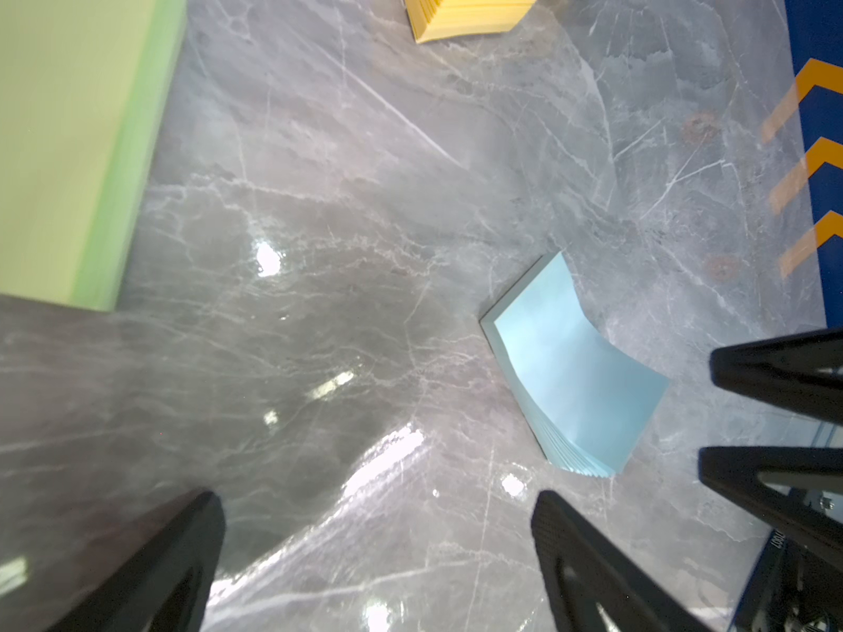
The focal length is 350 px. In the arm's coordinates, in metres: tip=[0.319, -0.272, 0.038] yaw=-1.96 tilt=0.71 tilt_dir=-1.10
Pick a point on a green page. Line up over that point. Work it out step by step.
Green page: at (27, 86)
Going straight down, the gripper lands at: (343, 477)
Error right in the image: about -0.074 m
Error up in the image: about 0.088 m
Image right, in the arm's axes = (cos(yaw), sin(yaw)) = (cos(-1.96), sin(-1.96)) = (-0.379, -0.925)
Image up, in the arm's axes = (-sin(yaw), cos(yaw)) = (0.925, -0.379)
Move = error right * image right + error up * image up = -0.074 * (-0.379, -0.925) + 0.088 * (0.925, -0.379) = (0.109, 0.035) m
Target = tip + move = (0.319, -0.272) + (0.109, 0.035) = (0.428, -0.237) m
Length of the move = sqrt(0.109^2 + 0.035^2) = 0.114 m
Lined up before the move (within 0.02 m)? 0.114 >= 0.02, so no
